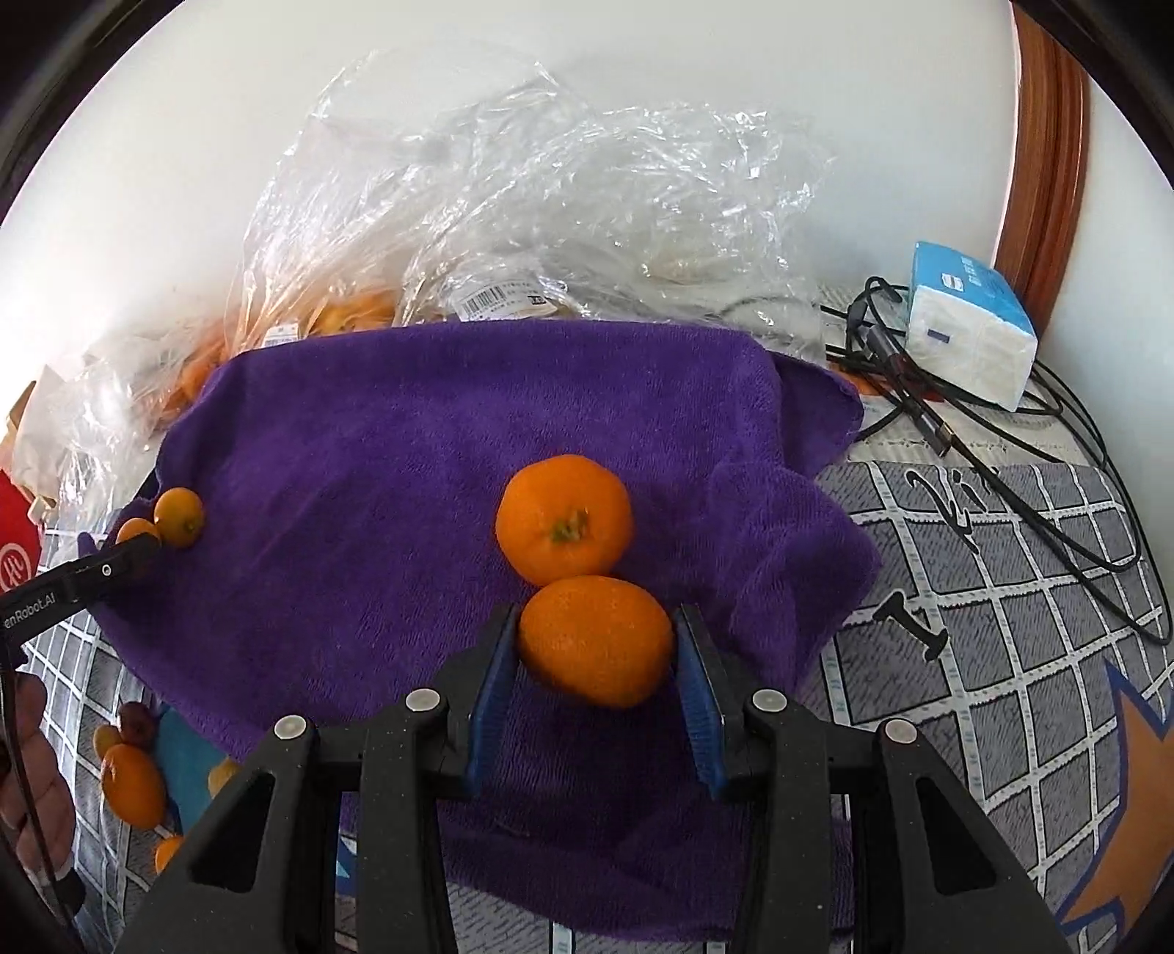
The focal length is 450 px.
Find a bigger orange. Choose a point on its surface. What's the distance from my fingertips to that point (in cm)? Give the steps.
Where the fingertips would meet: pixel (598, 625), depth ≈ 12.9 cm
Bigger orange: pixel (596, 641), depth ≈ 10.0 cm
Ahead = object depth - fingertip depth = 10.0 - 12.9 = -2.9 cm
Right of the fingertips ≈ -0.1 cm
Down from the fingertips ≈ -0.5 cm
Total distance = √(ahead² + right² + down²) = √((-2.9)² + (-0.1)² + (-0.5)²) = 2.9 cm
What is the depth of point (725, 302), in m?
0.246
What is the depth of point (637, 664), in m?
0.100
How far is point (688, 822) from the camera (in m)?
0.095
